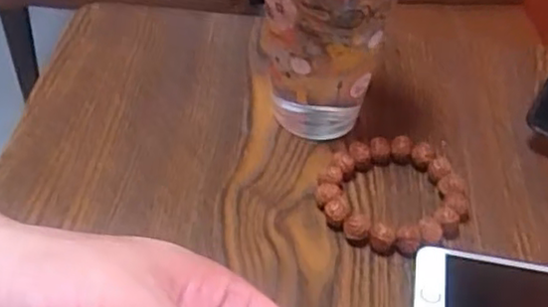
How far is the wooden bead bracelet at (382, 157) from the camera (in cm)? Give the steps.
Opposite edges: (314, 196), (466, 196)
Physical span ≈ 9.0 cm
Span in pixels = 466 - 314 = 152 px
Focal length ≈ 690 px
Distance = focal length × physical span / span in pixels = 690 × 9.0 / 152 = 40.9 cm
